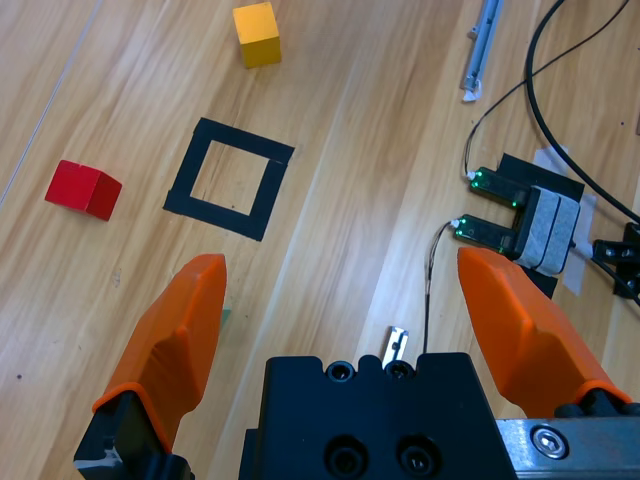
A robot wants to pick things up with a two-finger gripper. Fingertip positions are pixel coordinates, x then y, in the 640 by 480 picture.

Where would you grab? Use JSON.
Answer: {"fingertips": [[79, 224], [102, 166]]}

